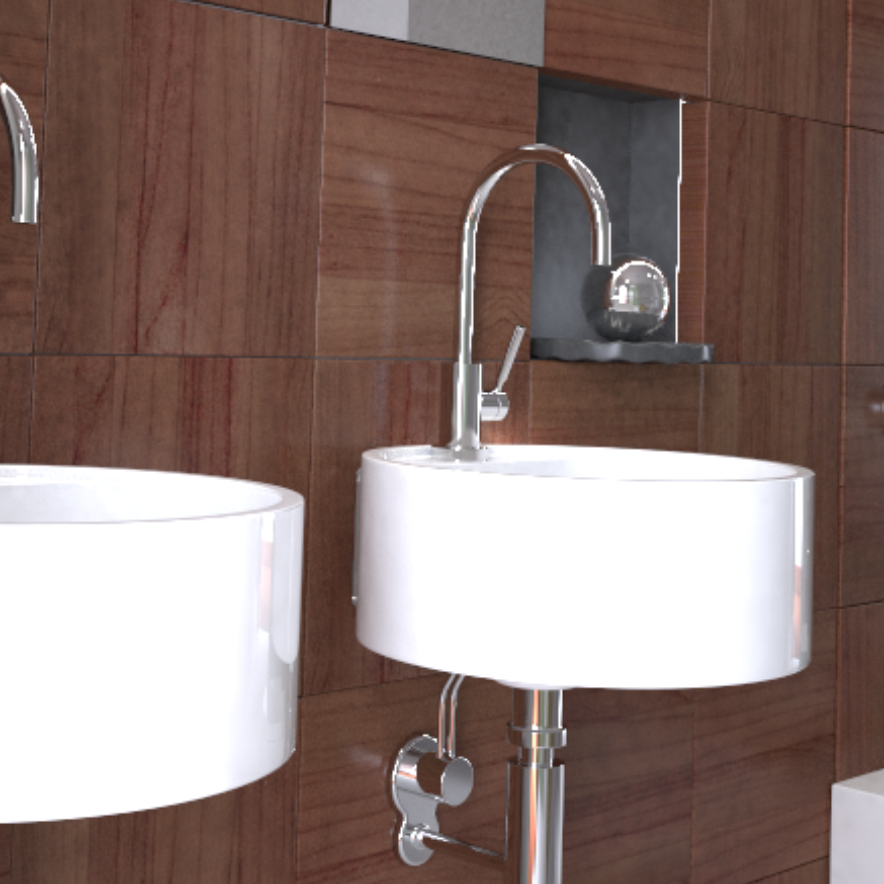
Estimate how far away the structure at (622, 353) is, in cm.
204.0
